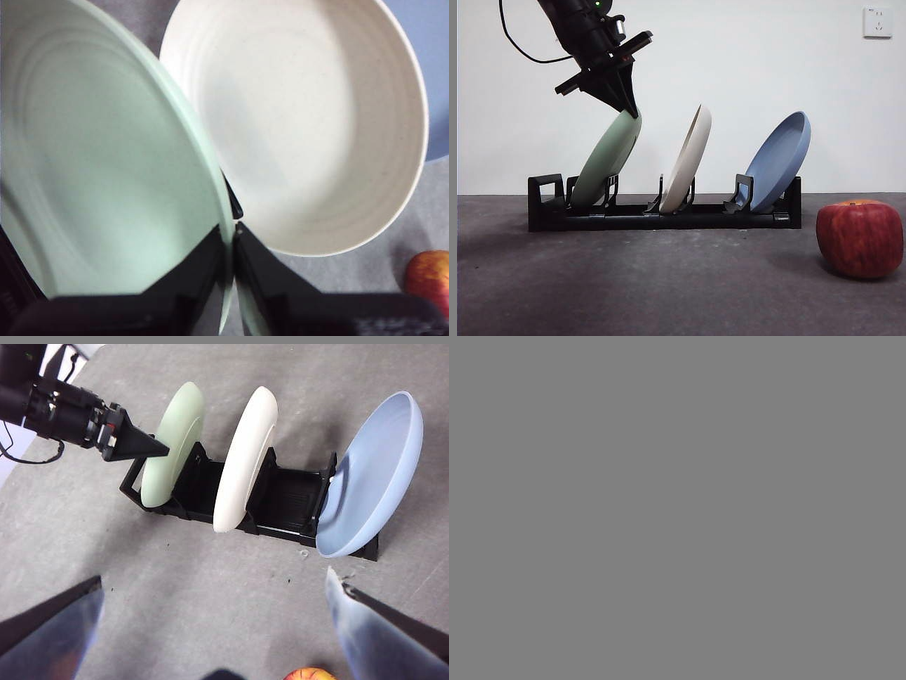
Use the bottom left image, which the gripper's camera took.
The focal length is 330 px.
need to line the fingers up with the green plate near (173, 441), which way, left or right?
left
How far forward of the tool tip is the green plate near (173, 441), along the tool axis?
13.2 inches
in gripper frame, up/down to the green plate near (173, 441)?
up 0.4 inches
